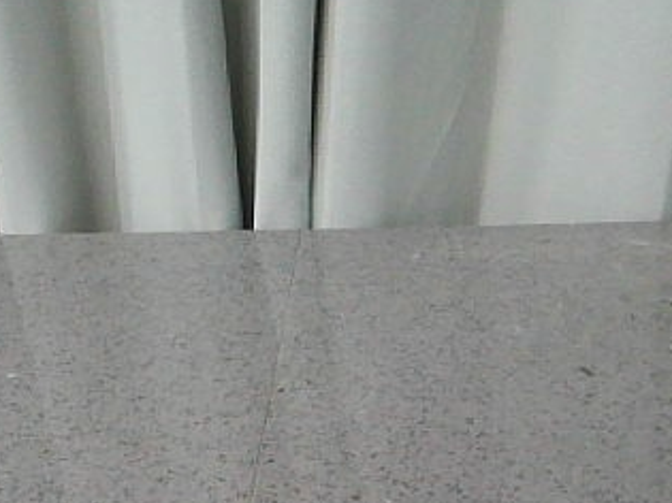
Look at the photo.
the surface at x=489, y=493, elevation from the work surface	0 inches
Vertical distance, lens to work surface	12 inches
